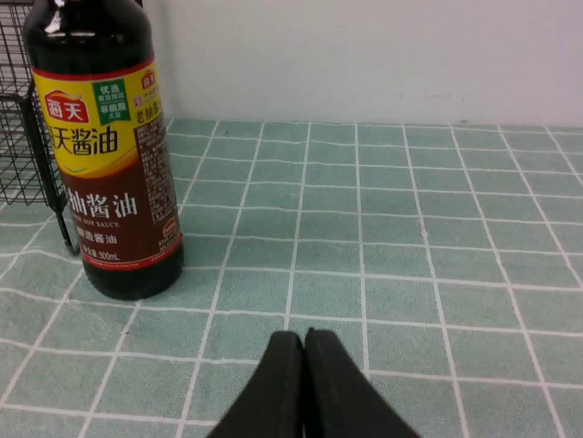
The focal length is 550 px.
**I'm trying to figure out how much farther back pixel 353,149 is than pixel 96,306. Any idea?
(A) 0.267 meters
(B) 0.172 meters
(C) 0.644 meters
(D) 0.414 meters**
(B)

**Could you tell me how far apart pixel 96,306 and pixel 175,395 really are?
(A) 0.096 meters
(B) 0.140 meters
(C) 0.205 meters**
(A)

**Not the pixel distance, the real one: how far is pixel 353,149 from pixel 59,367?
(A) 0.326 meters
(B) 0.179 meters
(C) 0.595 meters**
(A)

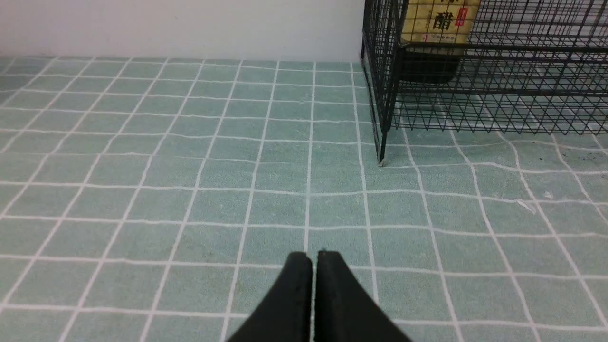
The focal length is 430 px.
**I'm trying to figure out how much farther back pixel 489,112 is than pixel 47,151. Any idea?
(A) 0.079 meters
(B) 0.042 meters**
(A)

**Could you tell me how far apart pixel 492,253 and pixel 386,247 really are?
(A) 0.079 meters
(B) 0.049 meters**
(A)

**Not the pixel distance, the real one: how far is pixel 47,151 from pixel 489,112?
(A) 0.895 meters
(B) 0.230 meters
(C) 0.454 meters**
(C)

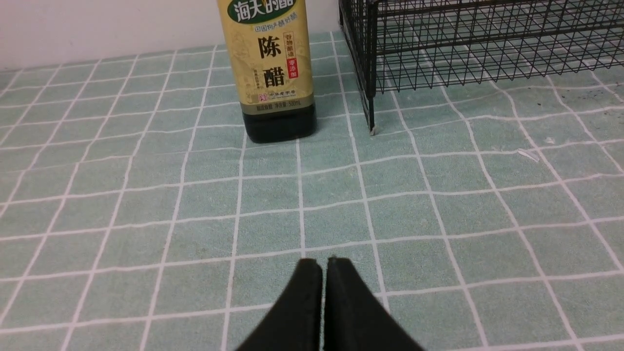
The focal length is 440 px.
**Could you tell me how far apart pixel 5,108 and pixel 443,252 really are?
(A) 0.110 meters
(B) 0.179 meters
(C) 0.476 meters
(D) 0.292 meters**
(C)

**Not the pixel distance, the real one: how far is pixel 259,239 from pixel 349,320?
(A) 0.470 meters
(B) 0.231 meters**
(B)

